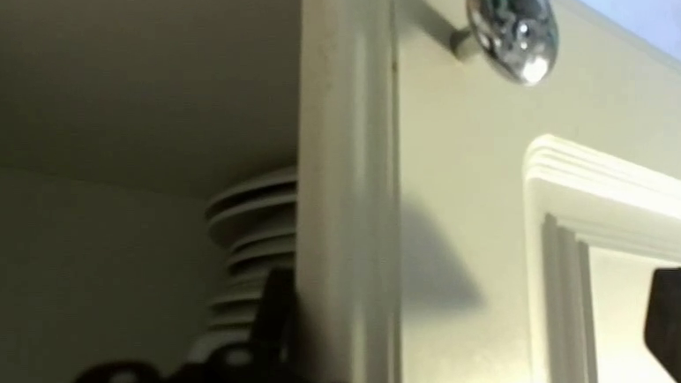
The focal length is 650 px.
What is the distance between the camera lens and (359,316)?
0.415 ft

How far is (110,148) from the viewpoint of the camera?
1.076 ft

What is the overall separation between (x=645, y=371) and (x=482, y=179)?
0.087 metres

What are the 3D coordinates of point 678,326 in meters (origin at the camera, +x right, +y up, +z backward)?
(0.076, -0.031, -0.143)

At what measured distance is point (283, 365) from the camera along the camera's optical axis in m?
0.111

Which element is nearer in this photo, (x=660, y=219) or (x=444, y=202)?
(x=444, y=202)

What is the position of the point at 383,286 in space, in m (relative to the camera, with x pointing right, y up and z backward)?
(0.009, -0.019, -0.130)

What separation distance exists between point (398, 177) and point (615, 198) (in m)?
0.101

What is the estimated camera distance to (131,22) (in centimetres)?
20.7

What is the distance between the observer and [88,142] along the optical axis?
320 millimetres

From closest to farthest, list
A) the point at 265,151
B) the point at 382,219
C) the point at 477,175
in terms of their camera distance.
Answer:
the point at 382,219
the point at 477,175
the point at 265,151

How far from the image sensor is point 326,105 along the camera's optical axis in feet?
0.465

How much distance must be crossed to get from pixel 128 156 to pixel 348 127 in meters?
0.232

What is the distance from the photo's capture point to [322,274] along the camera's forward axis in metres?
0.132

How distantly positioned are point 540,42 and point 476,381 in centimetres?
8.0

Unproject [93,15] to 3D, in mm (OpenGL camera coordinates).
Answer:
(-76, 54, -204)

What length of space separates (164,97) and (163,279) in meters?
0.170

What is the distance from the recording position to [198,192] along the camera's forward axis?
1.319ft

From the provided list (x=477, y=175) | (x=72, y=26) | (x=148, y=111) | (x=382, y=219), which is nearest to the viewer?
(x=382, y=219)

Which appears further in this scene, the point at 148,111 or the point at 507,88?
the point at 148,111

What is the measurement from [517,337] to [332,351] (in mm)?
53

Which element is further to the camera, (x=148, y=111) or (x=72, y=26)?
(x=148, y=111)

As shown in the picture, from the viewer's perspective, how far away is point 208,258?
41.8 cm
